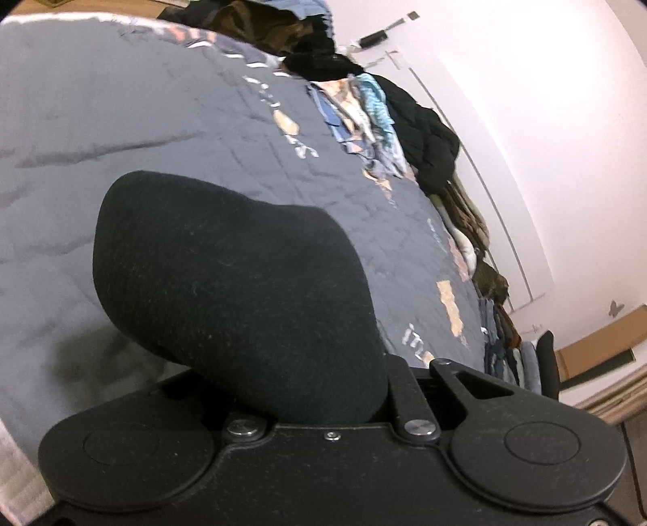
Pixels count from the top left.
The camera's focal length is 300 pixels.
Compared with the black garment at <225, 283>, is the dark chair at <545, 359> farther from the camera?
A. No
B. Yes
B. Yes
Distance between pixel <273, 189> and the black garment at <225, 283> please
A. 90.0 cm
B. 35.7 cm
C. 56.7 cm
B. 35.7 cm
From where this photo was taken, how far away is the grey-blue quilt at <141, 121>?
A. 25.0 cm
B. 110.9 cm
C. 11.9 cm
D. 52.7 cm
A. 25.0 cm
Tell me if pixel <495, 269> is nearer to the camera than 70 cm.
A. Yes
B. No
B. No
